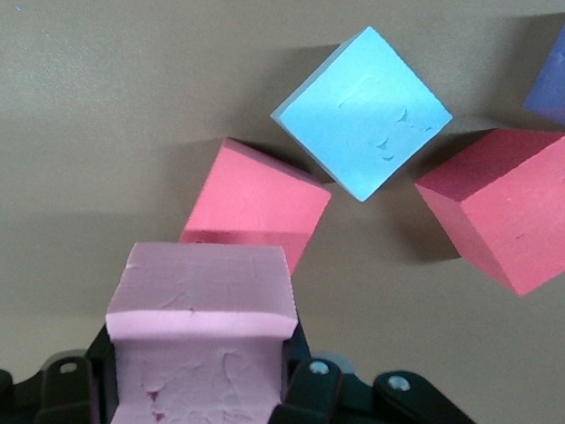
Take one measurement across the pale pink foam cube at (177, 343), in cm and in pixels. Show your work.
True size ≈ 5.1 cm
Edge pixels: (114, 343), (281, 343)
Apparent size = 281 - 114 = 167 px
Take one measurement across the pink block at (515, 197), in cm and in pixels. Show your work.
True size ≈ 8.3 cm
Edge pixels: (479, 141), (564, 271)
Apparent size = √((564 - 479)² + (271 - 141)²) = 155 px
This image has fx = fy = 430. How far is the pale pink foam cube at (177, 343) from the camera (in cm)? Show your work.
Distance from the camera = focal length × true size / apparent size = 430 × 5.1 / 167 = 13.1 cm
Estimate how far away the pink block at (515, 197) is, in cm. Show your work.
Distance from the camera = focal length × true size / apparent size = 430 × 8.3 / 155 = 23.0 cm
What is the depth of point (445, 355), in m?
0.291
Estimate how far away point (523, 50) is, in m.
0.256
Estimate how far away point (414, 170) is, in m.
0.270
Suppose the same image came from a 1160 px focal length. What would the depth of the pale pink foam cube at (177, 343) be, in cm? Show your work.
Distance from the camera = focal length × true size / apparent size = 1160 × 5.1 / 167 = 35.4 cm
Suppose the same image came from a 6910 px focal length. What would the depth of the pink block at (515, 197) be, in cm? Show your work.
Distance from the camera = focal length × true size / apparent size = 6910 × 8.3 / 155 = 370.0 cm
